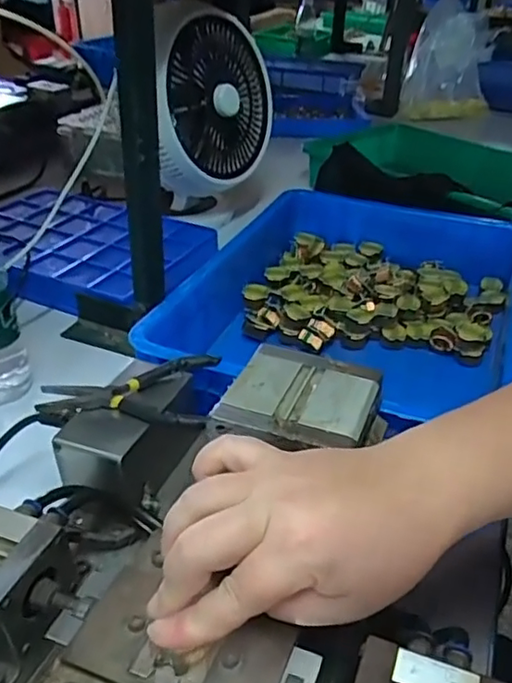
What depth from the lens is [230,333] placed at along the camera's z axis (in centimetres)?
67.9

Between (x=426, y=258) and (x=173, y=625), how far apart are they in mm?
627

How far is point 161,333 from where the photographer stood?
1.815 ft

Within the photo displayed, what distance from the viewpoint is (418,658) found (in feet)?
0.830

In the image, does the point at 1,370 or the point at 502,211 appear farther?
the point at 502,211

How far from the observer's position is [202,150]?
33.44 inches

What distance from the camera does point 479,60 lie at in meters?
1.502

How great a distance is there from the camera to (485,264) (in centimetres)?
75.0

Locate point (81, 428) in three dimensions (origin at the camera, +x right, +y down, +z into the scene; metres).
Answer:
(-0.118, 0.059, 0.410)

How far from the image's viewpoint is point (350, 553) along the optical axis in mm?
250

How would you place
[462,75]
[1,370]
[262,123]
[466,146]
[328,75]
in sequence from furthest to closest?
[328,75] → [462,75] → [466,146] → [262,123] → [1,370]

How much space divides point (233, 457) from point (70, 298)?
474mm

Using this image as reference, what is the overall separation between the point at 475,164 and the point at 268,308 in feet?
2.108

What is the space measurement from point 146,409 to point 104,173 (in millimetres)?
722

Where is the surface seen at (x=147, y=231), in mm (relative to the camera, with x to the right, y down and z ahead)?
(-108, -109, 613)

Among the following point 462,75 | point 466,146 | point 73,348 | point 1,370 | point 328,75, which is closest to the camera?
point 1,370

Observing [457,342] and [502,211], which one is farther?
[502,211]

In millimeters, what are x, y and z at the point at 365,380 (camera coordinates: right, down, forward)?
(74, 27, 403)

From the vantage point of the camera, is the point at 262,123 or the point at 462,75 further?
the point at 462,75

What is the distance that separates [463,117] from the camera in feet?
5.115

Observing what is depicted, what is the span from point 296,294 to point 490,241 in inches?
10.10

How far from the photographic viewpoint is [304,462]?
297 millimetres

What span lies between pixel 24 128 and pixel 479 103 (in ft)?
3.611
